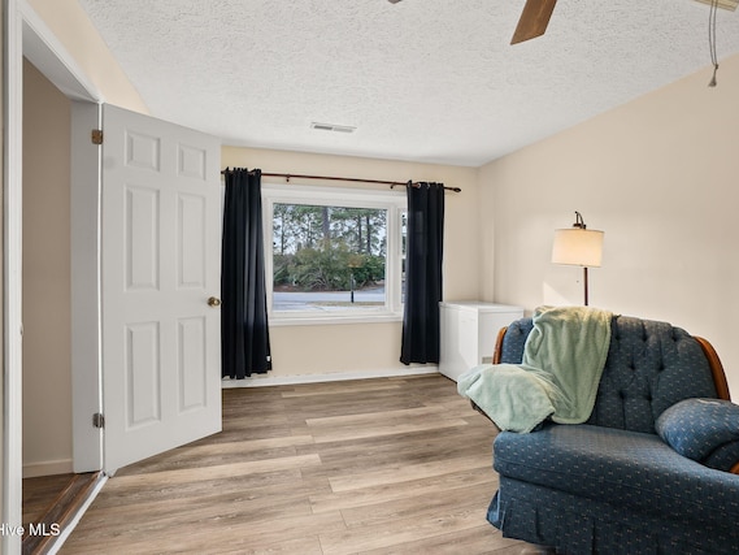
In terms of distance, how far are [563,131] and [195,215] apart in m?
3.04

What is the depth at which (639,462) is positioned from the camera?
4.67ft

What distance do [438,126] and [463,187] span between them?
1.33 metres

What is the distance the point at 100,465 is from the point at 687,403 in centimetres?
289

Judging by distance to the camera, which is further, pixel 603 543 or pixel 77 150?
pixel 77 150

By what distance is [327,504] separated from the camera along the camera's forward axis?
191 cm

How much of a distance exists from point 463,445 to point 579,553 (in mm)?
1126

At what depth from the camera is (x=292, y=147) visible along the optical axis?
3763mm

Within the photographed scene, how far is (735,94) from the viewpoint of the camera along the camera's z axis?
2218mm

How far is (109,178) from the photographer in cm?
210

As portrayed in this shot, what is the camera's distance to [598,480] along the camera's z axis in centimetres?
143

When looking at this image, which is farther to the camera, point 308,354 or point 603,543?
point 308,354

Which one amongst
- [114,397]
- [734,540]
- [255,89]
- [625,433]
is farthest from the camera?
[255,89]

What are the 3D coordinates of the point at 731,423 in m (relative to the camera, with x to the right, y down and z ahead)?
(1.30, 0.52, 1.44)

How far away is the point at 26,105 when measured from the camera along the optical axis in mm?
1990

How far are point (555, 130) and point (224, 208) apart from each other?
3009mm

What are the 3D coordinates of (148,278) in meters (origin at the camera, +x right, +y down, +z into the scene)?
(-1.33, 0.01, 2.28)

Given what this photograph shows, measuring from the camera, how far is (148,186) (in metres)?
2.27

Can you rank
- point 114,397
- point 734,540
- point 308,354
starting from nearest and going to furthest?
point 734,540 → point 114,397 → point 308,354

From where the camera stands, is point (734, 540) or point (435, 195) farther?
point (435, 195)

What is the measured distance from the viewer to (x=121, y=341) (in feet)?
7.08

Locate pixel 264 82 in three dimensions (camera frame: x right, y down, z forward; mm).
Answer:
(-685, -1261, 2482)

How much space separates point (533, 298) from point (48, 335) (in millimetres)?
3675
